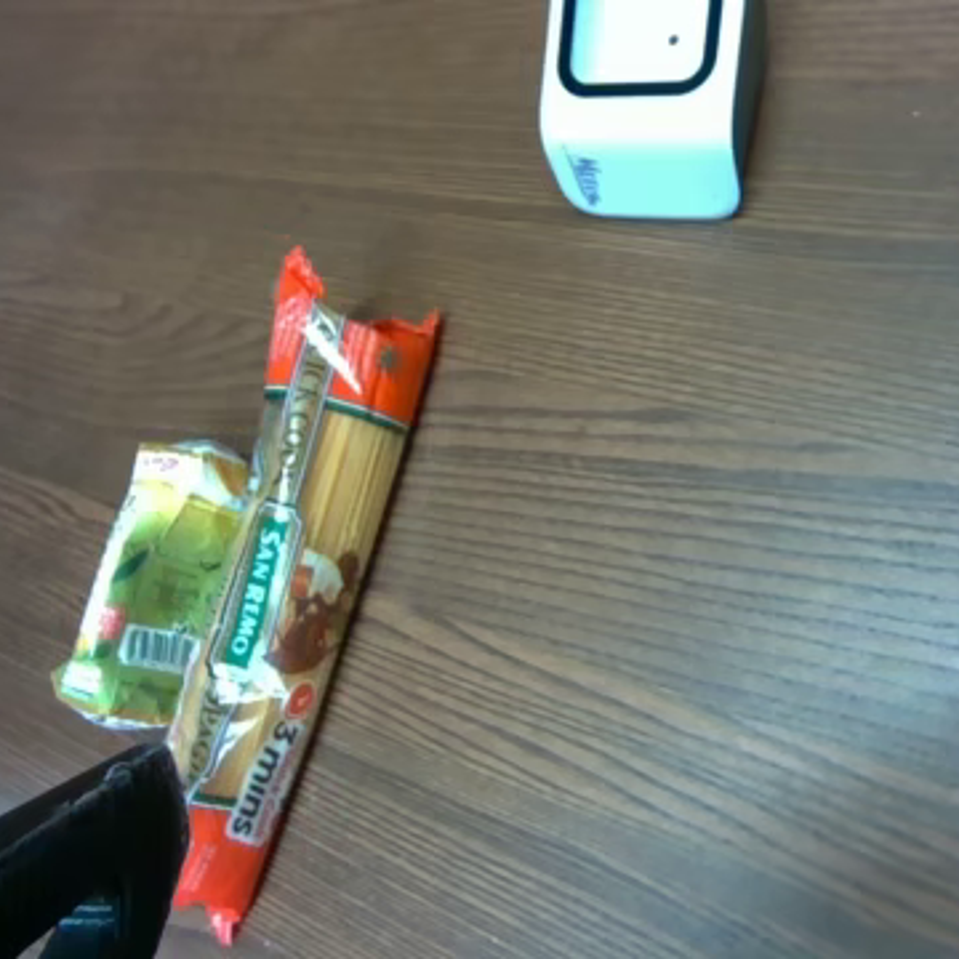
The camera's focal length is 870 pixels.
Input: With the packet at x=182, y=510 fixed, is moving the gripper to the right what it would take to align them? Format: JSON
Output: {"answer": false}
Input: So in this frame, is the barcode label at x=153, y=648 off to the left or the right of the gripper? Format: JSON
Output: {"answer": "left"}
